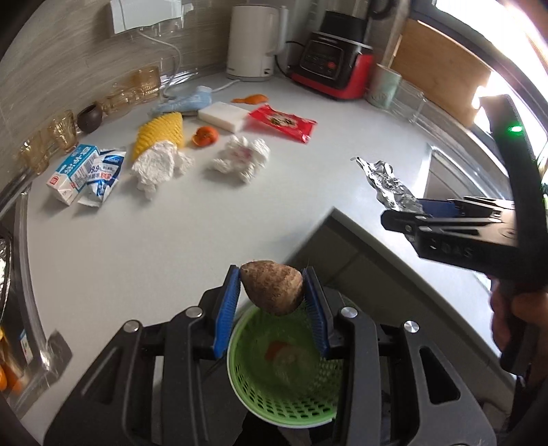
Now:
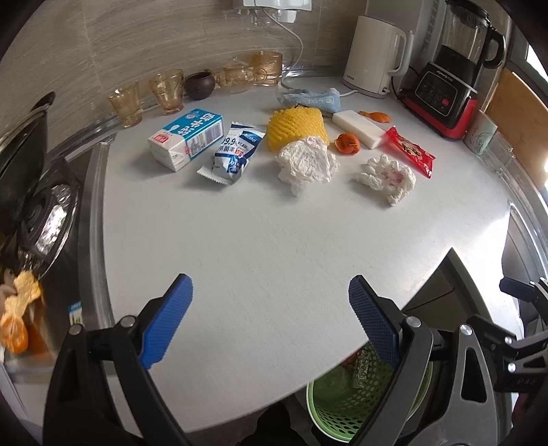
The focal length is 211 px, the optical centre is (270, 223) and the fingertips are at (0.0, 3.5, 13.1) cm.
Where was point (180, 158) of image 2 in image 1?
[69, 193]
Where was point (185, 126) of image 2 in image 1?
[70, 164]
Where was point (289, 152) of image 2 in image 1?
[139, 163]
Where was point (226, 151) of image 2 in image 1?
[94, 178]
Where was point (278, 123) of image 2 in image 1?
[140, 138]
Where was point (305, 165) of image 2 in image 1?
[152, 171]
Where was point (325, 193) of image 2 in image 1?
[178, 189]
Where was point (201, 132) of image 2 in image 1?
[80, 166]
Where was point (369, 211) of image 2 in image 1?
[220, 195]
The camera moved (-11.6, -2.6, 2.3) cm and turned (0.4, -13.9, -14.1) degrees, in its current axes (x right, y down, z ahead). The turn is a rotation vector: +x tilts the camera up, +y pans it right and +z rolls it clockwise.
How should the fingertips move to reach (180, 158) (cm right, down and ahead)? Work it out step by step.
Same point in image 1: (69, 193)
Lens distortion: too large to triangulate
Estimated depth ≈ 26.9 cm
Right of the camera ≈ -12.7 cm
Down from the camera ≈ -9.2 cm
Offset = (right, down, depth) - fingertips = (-12.7, -9.2, 26.9) - (0.0, 3.5, 13.1) = (-12.7, -12.7, 13.8) cm
If I closed now, would that point be between the fingertips? no
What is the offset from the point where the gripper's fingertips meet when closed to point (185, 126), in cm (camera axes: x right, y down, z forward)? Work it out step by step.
Same point in image 1: (70, 164)
Lens distortion: too large to triangulate
Estimated depth ≈ 27.4 cm
Right of the camera ≈ -12.6 cm
Down from the camera ≈ -14.5 cm
Offset = (right, down, depth) - fingertips = (-12.6, -14.5, 27.4) - (0.0, 3.5, 13.1) = (-12.6, -18.0, 14.3) cm
If I closed now, would that point be between the fingertips? no
